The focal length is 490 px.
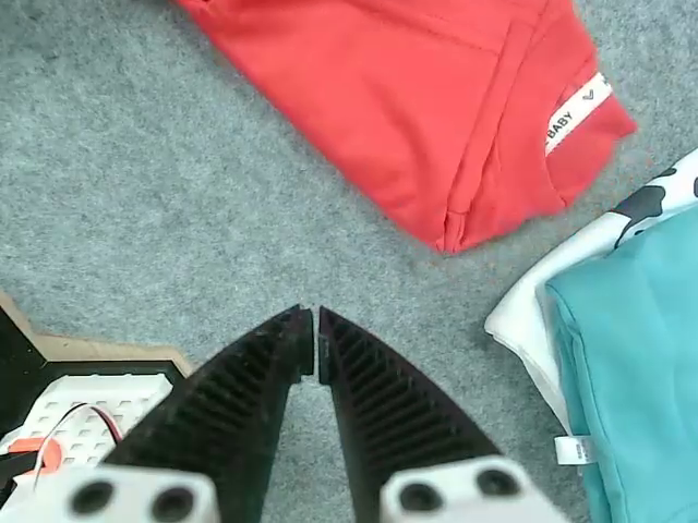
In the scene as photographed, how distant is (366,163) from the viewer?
215mm

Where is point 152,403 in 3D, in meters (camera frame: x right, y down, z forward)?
(-0.090, 0.070, 0.235)

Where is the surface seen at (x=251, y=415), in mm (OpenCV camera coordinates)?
(-17, 31, 95)

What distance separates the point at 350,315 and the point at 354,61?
11.9 centimetres

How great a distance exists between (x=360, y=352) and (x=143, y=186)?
0.149 meters

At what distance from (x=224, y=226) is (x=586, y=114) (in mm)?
170

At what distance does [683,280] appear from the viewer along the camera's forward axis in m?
0.223

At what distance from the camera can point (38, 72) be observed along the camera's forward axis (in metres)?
0.204

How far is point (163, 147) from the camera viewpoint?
0.217 m

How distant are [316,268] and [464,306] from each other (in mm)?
78

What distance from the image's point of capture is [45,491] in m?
0.072

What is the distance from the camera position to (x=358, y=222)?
0.773 feet

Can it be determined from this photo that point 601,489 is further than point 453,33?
Yes

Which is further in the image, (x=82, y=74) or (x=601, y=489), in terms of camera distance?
(x=601, y=489)

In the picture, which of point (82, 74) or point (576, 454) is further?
point (576, 454)

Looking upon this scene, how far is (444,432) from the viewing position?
9.0cm

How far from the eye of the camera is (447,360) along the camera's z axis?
262 mm

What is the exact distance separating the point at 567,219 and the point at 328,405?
0.154 m

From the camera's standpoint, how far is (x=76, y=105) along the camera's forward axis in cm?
20.9

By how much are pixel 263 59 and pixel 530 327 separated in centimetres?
17.0

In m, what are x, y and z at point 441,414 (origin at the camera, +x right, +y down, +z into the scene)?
(0.019, 0.030, 0.094)
